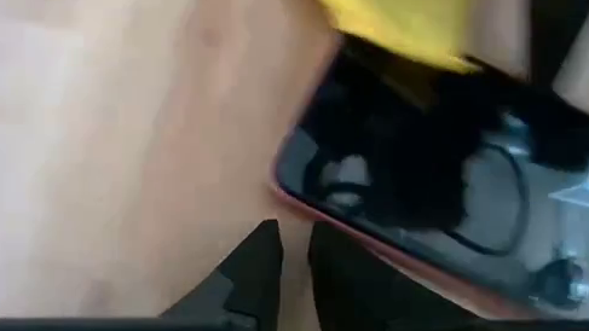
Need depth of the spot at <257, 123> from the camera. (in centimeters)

Approx. 12.0 cm.

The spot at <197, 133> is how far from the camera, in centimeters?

Approx. 11.6 cm.

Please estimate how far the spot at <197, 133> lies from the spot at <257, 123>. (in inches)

Approx. 0.7 in.

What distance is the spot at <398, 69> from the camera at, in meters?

Approx. 0.128 m.

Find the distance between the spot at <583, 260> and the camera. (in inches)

Approx. 4.8 in.

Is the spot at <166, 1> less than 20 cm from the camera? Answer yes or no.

Yes.

